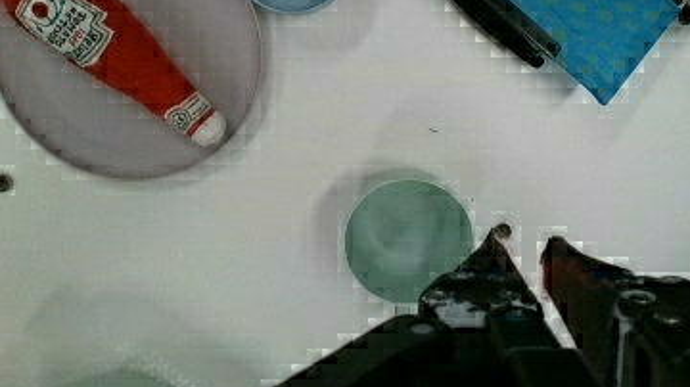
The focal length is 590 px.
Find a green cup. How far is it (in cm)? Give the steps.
Pixel: (407, 236)
Endpoints: (360, 282), (448, 194)
Size in pixels = √((448 − 360)² + (282 − 194)²) = 124 px
True size ≈ 9.4 cm
Distance from the camera = focal length × true size ÷ size in pixels = 590 × 9.4 ÷ 124 = 44.7 cm
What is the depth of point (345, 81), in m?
0.443
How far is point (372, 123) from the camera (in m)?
0.445
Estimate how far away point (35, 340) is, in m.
0.436
